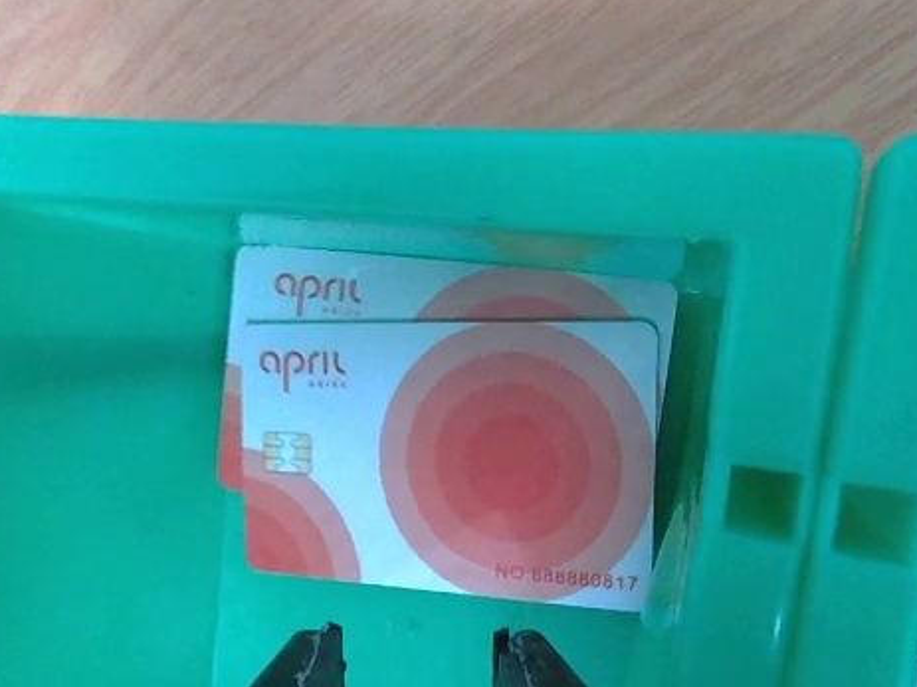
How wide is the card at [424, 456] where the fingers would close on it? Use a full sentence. The span of the card at [424, 456] from edge to edge is 0.053 m.
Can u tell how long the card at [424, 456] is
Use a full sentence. Lengthwise, the card at [424, 456] comes in at around 0.083 m.
